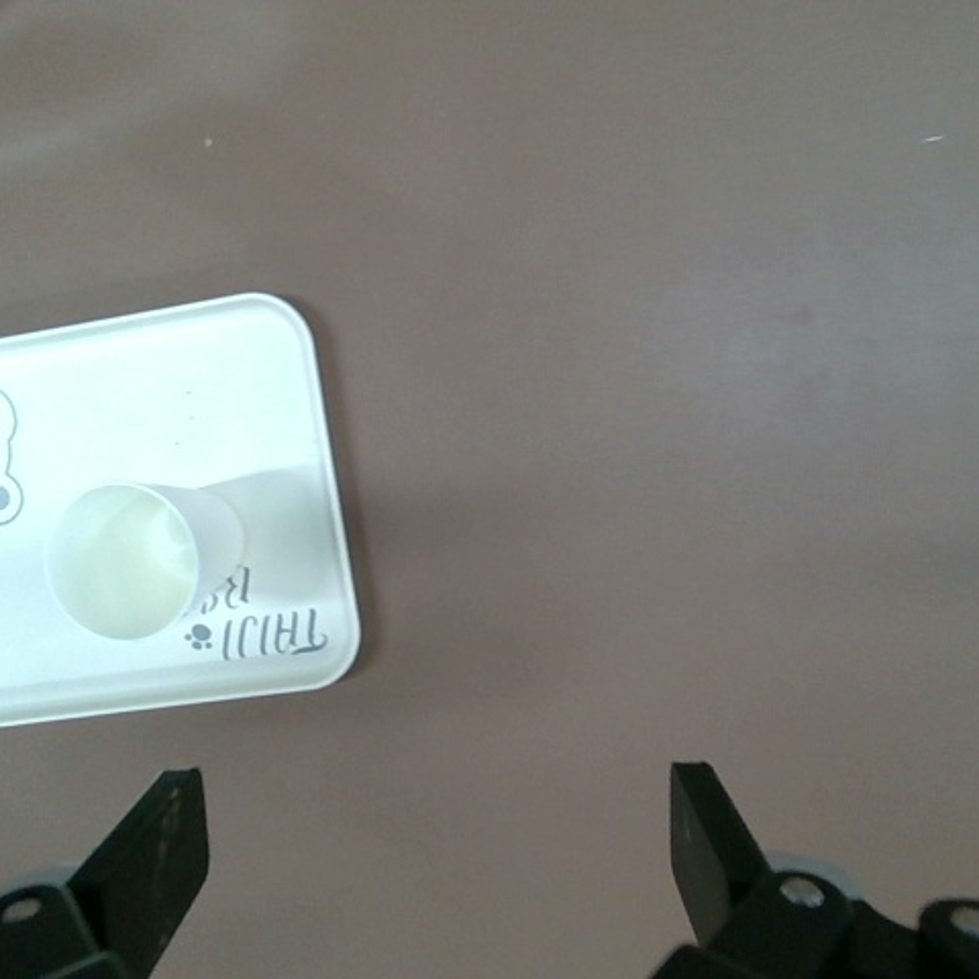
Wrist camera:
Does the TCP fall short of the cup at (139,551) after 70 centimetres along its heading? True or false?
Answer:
False.
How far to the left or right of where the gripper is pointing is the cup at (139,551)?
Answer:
Left 0.188 metres.
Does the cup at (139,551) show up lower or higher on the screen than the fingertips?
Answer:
Higher.
